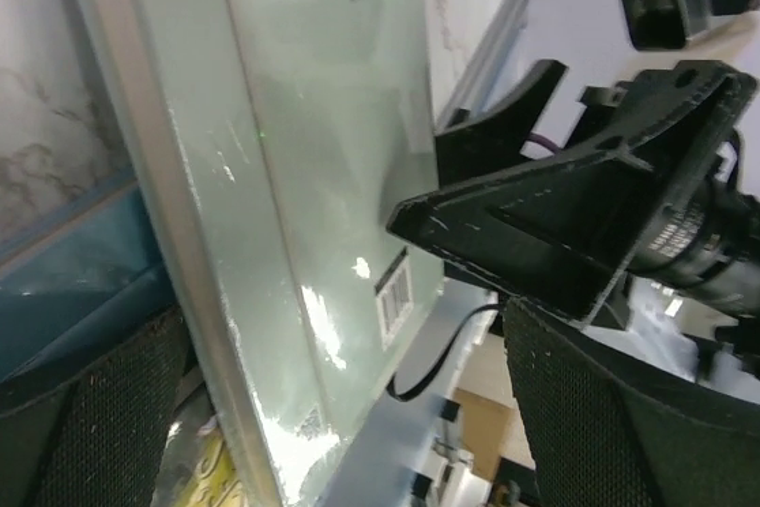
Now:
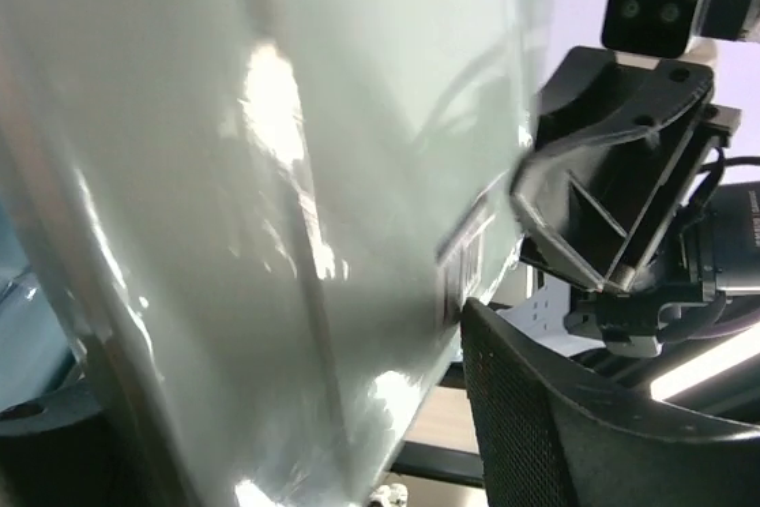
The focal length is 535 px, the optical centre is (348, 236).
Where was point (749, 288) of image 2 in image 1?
out of view
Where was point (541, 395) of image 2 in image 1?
on the gripper
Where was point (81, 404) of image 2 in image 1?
on the gripper
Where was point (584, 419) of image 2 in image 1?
on the gripper
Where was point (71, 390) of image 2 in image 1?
on the gripper
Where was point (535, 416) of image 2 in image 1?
on the gripper
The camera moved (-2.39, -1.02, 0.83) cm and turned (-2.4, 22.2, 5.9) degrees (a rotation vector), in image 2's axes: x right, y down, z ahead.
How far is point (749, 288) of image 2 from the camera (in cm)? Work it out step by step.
Same point in image 1: out of view, so can't triangulate
Estimated depth ~ 27.1 cm
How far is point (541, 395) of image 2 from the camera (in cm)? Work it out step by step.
Same point in image 1: it moves with the camera, so can't triangulate
Estimated depth ~ 8.0 cm
